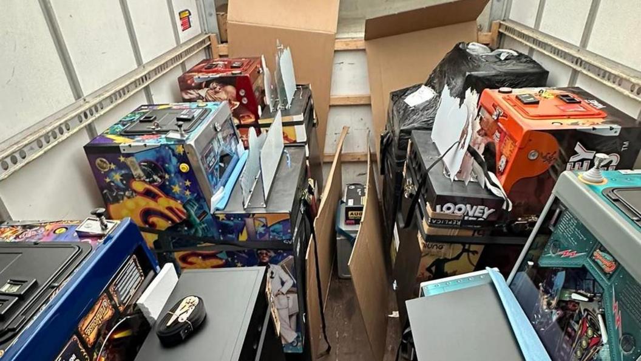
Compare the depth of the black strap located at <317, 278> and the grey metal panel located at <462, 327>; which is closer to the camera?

the grey metal panel

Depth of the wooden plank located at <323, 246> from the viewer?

2.29 m

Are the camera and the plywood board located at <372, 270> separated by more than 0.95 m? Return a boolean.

true

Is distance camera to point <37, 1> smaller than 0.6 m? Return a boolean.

false

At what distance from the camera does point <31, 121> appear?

1.47 m

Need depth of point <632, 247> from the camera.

0.99 m

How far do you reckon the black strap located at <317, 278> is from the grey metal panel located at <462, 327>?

0.84 m

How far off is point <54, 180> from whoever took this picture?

1.54 m

